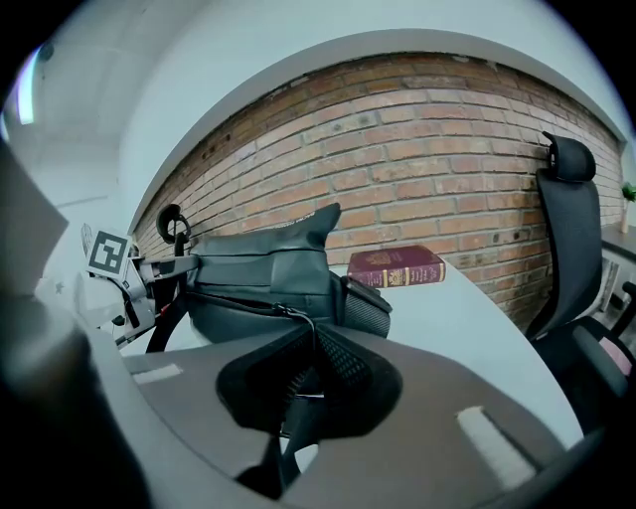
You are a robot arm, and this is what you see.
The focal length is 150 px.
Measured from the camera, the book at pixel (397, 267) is 12 in away.
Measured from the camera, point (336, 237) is 19 in away.
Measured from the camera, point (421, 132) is 12 in away.
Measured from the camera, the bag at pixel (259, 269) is 6 in away.
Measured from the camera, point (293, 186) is 19 in away.
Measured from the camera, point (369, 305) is 4 in away.
